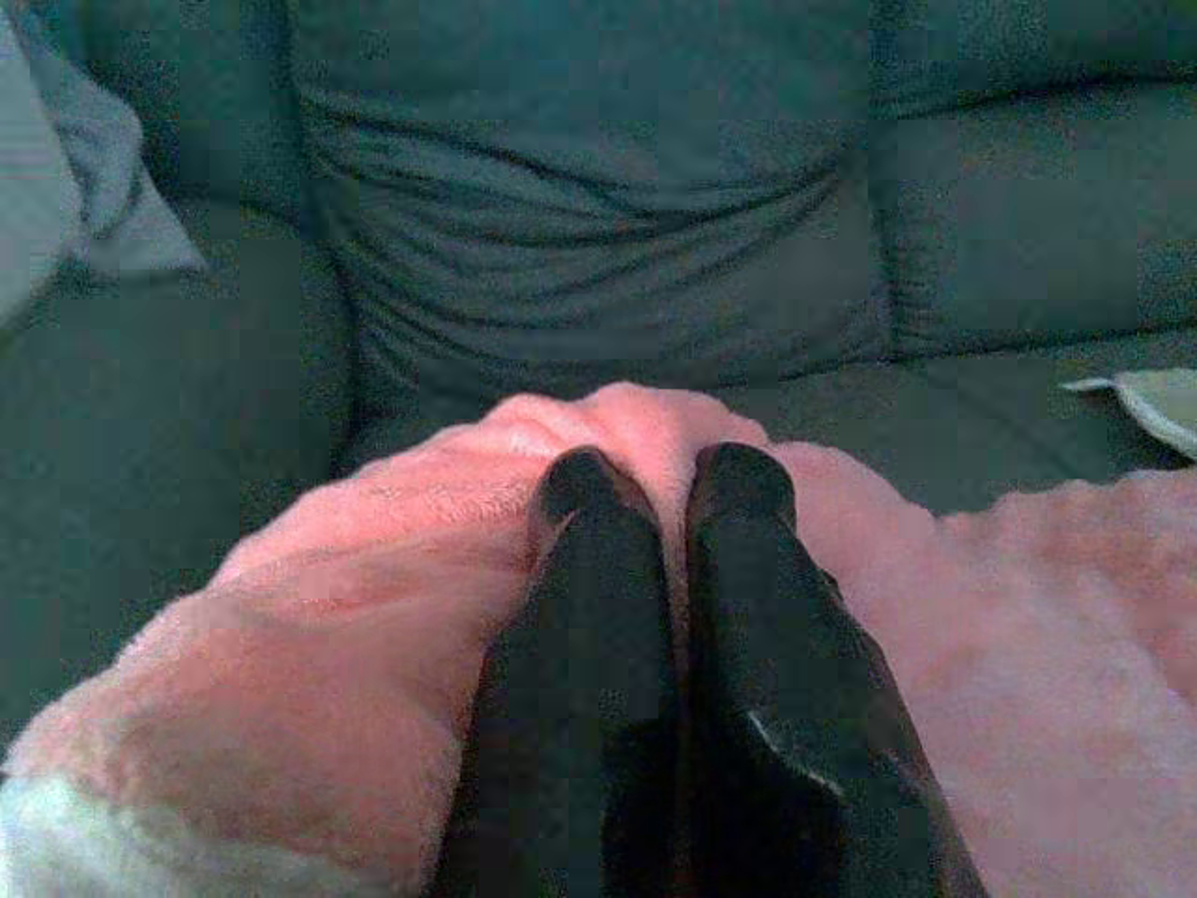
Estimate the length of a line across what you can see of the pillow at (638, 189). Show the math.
True span ~ 47.2 cm
Opposite edges: (321, 205), (864, 178)
Span in pixels = sqrt((864 - 321)**2 + (205 - 178)**2) = 544 px
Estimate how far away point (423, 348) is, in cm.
59.6
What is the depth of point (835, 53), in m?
0.614
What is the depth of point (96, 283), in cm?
44.6
